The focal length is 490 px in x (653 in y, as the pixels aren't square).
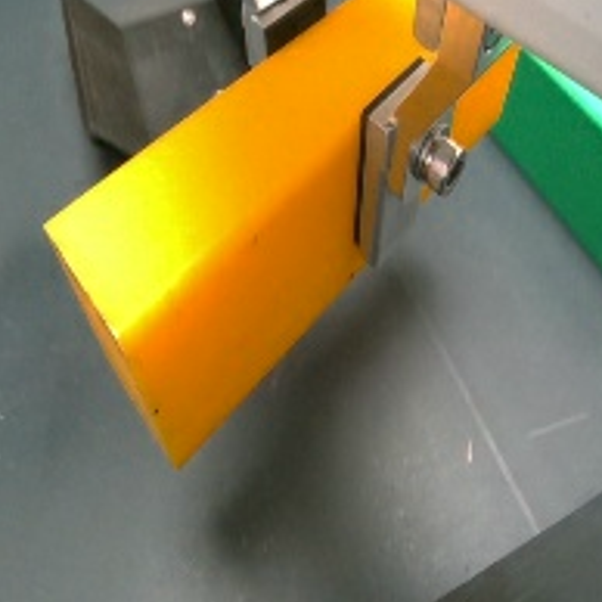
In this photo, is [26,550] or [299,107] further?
[26,550]

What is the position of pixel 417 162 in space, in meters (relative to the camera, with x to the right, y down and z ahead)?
(0.031, -0.027, 0.127)

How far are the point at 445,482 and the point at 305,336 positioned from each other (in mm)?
79

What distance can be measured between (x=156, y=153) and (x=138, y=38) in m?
0.245

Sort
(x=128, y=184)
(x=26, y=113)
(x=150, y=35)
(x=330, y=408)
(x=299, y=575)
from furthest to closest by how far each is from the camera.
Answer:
(x=150, y=35)
(x=26, y=113)
(x=330, y=408)
(x=299, y=575)
(x=128, y=184)

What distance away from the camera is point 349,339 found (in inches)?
9.04

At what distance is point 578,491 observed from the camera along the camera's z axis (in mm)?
194

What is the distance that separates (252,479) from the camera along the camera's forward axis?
0.202 meters

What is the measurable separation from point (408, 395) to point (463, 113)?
9.4cm

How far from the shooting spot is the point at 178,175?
12.0 centimetres

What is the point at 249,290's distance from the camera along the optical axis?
126 millimetres

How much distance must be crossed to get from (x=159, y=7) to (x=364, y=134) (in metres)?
0.289

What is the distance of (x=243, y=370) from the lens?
0.145m

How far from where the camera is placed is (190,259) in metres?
0.109

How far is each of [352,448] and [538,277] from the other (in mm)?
118

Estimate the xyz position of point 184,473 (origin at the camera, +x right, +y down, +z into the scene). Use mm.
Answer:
(-48, 54, 204)

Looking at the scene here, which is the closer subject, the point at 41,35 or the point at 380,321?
the point at 380,321

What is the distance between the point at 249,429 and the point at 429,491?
0.078 meters

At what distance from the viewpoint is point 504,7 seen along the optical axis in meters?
0.063

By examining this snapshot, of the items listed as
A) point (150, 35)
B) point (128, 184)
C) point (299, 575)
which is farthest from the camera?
point (150, 35)

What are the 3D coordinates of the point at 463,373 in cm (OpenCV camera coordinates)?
(7.4, 2.5, 22.0)

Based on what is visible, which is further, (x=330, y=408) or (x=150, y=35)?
(x=150, y=35)

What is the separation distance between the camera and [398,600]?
0.180 m
